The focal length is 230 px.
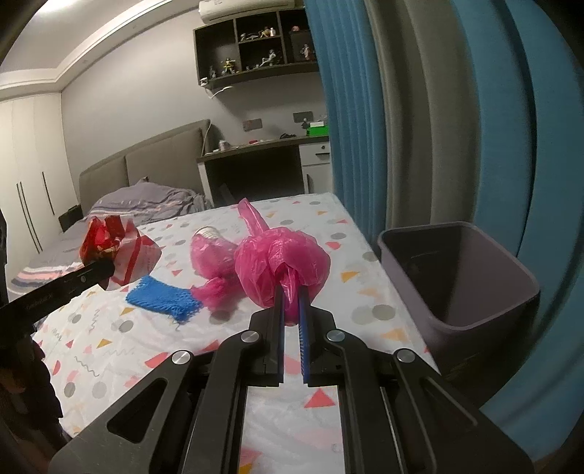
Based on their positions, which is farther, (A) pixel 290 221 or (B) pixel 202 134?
(B) pixel 202 134

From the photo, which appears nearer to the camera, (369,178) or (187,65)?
(369,178)

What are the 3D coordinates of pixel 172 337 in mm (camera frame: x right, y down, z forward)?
(-171, 143, 271)

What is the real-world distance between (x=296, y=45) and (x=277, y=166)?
1.10 meters

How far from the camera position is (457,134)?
32.0cm

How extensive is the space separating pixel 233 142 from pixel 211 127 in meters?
0.26

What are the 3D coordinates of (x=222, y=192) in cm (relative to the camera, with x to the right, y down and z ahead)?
(-54.8, -36.8, 171.4)

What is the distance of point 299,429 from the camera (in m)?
0.15

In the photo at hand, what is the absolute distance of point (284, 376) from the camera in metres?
0.21

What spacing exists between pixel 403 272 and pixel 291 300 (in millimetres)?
214

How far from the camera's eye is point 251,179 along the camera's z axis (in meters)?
1.75

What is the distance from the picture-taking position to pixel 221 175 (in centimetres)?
169.6

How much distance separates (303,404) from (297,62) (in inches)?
78.70

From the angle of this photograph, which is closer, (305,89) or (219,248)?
(219,248)

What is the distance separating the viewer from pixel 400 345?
0.718 ft

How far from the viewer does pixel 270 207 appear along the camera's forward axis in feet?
2.29

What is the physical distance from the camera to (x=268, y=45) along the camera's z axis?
1332 millimetres

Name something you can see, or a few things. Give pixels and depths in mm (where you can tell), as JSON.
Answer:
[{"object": "pink bag", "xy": [281, 263], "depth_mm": 127}, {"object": "grey plastic bin", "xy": [485, 292]}, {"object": "blue knitted cloth", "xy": [161, 297], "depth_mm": 341}, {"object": "table", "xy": [365, 252], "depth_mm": 409}]
